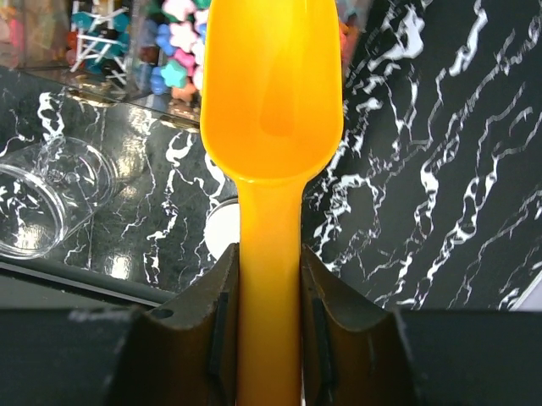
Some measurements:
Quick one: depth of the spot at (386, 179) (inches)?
13.6 in

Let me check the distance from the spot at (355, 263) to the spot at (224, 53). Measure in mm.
302 mm

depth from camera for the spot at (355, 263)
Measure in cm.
39.0 cm

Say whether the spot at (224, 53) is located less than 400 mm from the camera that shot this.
yes

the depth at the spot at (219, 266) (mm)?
113 mm

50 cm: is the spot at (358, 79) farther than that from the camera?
no

